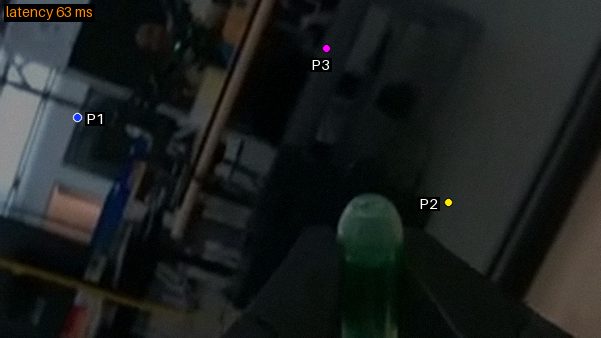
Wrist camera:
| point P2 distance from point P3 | 0.80 metres |
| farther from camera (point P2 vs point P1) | point P1 |
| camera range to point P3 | 2.70 metres |
